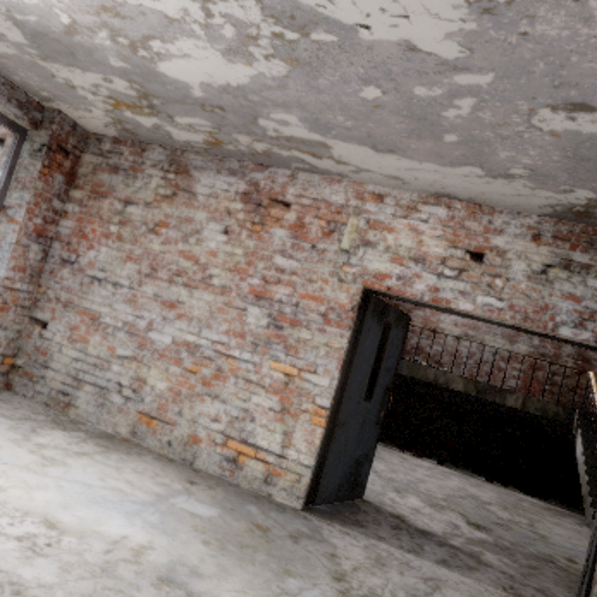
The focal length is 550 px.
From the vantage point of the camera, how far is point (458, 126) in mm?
3861

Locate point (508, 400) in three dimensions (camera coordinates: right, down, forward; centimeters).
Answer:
(421, 205, 1210)

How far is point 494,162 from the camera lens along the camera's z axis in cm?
432

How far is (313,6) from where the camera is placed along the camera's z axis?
9.37 ft

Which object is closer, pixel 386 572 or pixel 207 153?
pixel 386 572

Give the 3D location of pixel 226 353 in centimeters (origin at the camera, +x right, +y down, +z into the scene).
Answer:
(-77, 55, 562)

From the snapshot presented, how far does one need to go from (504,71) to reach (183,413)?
419cm

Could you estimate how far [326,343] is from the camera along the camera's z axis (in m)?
5.45

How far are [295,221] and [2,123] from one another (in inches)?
128

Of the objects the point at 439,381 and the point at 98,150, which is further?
the point at 439,381

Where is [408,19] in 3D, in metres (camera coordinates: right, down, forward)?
(0.54, -1.41, 2.81)

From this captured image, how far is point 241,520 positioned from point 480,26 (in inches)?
150

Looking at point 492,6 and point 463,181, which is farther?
point 463,181

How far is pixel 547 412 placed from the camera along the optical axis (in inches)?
470

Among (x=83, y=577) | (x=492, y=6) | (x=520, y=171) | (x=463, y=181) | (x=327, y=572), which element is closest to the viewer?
(x=492, y=6)

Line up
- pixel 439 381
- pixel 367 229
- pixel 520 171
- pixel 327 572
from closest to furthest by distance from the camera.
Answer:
pixel 327 572 < pixel 520 171 < pixel 367 229 < pixel 439 381

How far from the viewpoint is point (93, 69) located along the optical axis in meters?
4.38

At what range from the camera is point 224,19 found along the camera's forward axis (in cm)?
318

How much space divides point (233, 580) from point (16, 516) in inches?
53.8

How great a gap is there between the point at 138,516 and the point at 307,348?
2.29 m

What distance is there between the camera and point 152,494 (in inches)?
172

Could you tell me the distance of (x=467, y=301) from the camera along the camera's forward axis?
5270mm

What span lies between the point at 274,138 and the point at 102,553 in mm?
3569
